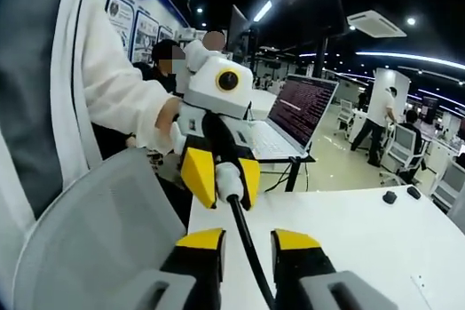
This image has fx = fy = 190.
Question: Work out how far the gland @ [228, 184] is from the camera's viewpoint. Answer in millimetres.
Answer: ~139 millimetres

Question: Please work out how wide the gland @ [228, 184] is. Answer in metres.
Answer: ~0.019 metres

